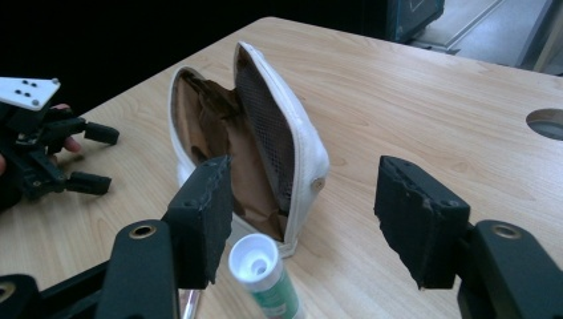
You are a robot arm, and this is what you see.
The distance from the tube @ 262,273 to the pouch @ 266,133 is 15 cm.
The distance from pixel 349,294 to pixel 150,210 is 22 cm.
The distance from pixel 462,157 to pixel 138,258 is 30 cm.
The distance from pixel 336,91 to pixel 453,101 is 14 cm.
